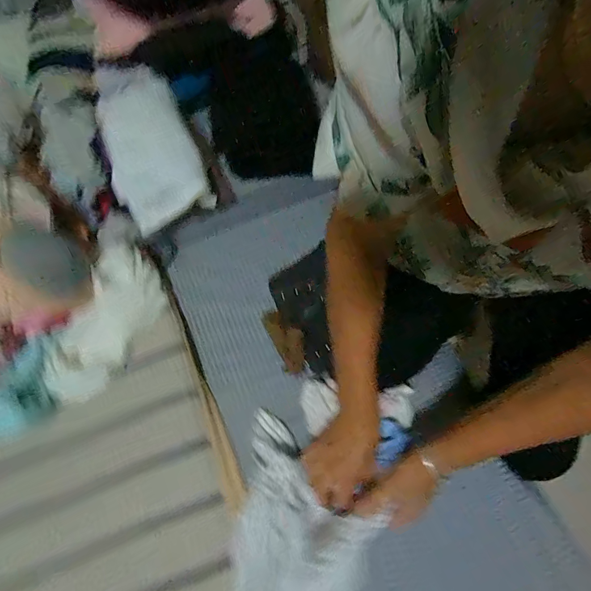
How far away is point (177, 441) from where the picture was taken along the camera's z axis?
0.53m

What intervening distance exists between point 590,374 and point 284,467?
37.7 cm

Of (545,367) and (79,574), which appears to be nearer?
(545,367)

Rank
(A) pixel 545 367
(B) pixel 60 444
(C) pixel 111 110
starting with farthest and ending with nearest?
1. (C) pixel 111 110
2. (B) pixel 60 444
3. (A) pixel 545 367

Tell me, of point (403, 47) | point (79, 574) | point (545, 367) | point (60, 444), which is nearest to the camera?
point (403, 47)

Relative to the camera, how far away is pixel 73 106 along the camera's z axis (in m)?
0.63

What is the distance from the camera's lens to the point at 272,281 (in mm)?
606

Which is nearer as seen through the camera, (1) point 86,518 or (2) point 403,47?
(2) point 403,47

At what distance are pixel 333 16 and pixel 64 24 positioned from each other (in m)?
0.77

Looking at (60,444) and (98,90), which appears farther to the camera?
(98,90)

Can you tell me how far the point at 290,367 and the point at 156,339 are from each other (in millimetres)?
230

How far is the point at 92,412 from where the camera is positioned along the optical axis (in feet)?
1.77

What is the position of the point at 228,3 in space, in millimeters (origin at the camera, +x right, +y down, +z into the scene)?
(-115, -497, 593)

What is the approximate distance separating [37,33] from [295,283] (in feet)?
2.30

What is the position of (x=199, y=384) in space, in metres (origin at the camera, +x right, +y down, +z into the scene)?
(-0.155, 0.144, 0.563)

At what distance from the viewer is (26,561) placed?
48.1 cm

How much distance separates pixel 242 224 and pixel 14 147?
391 mm

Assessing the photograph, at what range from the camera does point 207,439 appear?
53.3cm

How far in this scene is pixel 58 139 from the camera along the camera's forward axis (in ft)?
2.00

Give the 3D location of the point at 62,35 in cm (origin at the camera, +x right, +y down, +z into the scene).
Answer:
(-45.6, -51.0, 68.2)

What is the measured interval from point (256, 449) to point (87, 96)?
0.68 m

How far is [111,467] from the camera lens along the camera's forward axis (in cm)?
52.1

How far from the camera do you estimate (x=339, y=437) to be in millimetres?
448
